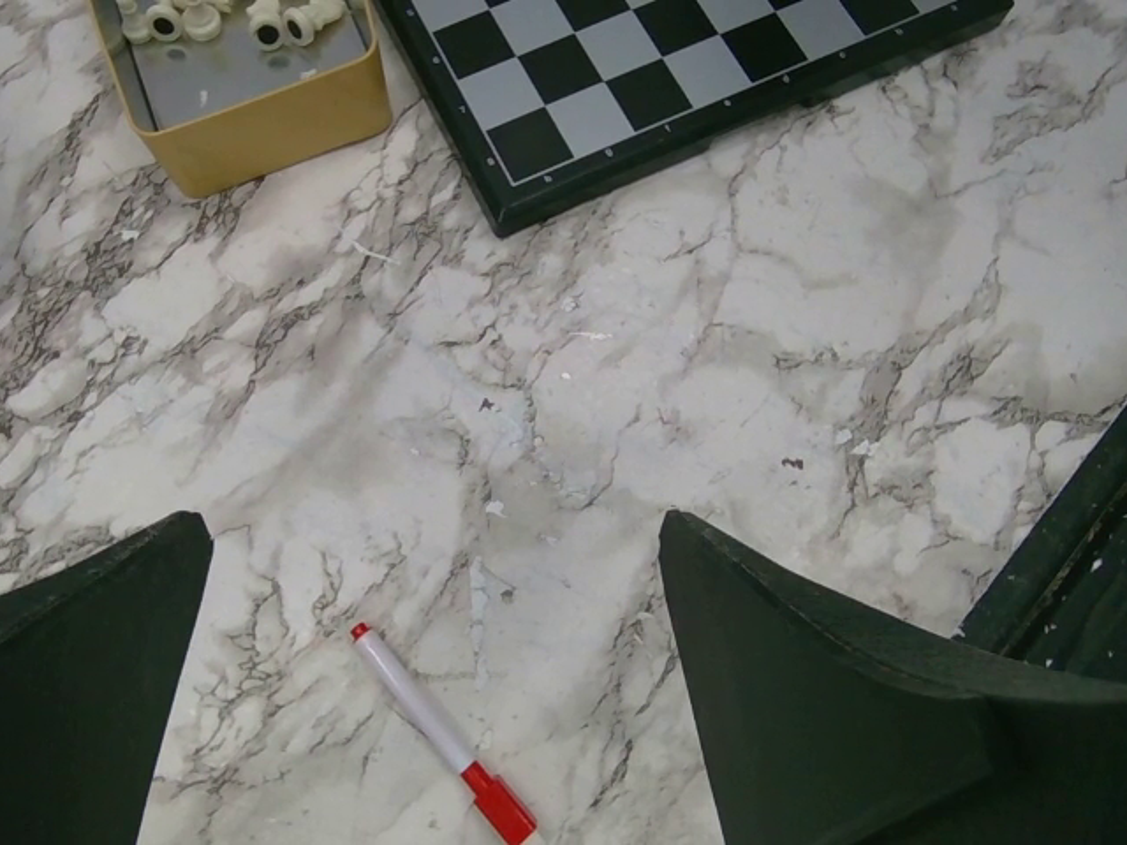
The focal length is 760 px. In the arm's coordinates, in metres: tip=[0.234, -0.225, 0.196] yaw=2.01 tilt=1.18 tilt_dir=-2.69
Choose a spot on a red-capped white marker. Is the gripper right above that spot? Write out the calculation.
Red-capped white marker: at (500, 805)
Where the gripper would land: (464, 605)
Gap right in the image: about 0.014 m
Gap up in the image: about -0.076 m
Image right, in the arm's axes = (cos(yaw), sin(yaw)) = (cos(2.01), sin(2.01)) = (-0.425, 0.905)
Image up, in the arm's axes = (-sin(yaw), cos(yaw)) = (-0.905, -0.425)
Move = gap right * image right + gap up * image up = 0.014 * (-0.425, 0.905) + (-0.076) * (-0.905, -0.425) = (0.063, 0.045) m
New position = tip + move = (0.234, -0.225) + (0.063, 0.045) = (0.297, -0.180) m
Length of the move = sqrt(0.063^2 + 0.045^2) = 0.077 m
Lined up (within 0.02 m)? 0.077 >= 0.02, so no
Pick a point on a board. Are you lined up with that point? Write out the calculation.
Board: at (583, 88)
Where the gripper would land: (464, 605)
Gap right in the image: about 0.059 m
Gap up in the image: about 0.239 m
Image right, in the arm's axes = (cos(yaw), sin(yaw)) = (cos(2.01), sin(2.01)) = (-0.425, 0.905)
Image up, in the arm's axes = (-sin(yaw), cos(yaw)) = (-0.905, -0.425)
Move = gap right * image right + gap up * image up = 0.059 * (-0.425, 0.905) + 0.239 * (-0.905, -0.425) = (-0.241, -0.048) m
New position = tip + move = (0.234, -0.225) + (-0.241, -0.048) = (-0.007, -0.273) m
Length of the move = sqrt((-0.241)^2 + (-0.048)^2) = 0.246 m
Lined up (within 0.02 m)? 0.246 >= 0.02, so no
